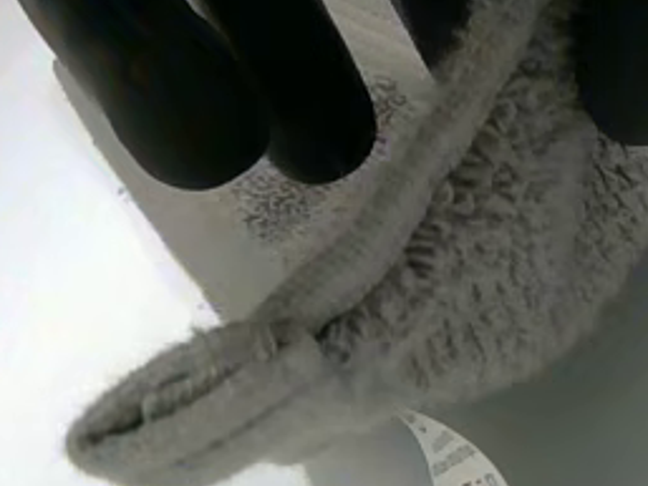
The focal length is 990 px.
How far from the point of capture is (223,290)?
0.842 ft

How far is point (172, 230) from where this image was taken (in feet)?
0.95

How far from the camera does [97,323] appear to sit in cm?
28.7

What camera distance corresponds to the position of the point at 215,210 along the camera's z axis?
28.0 cm

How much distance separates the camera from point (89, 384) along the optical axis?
271mm

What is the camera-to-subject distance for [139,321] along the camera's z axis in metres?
0.27

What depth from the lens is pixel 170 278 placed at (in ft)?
0.91

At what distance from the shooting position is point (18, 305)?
327 mm

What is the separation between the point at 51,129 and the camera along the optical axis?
15.85 inches
